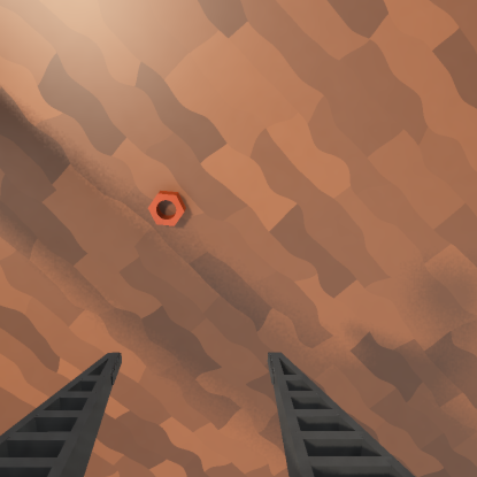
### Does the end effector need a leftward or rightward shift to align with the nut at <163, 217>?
left

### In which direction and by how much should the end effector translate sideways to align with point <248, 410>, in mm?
That's 41 millimeters right.

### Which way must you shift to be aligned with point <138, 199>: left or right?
Left for point <138, 199>.

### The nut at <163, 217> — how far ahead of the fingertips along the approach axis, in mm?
It's 171 millimeters.

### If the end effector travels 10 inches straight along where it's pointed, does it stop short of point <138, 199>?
No

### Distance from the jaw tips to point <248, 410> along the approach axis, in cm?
Point <248, 410>: 17.5 centimeters.

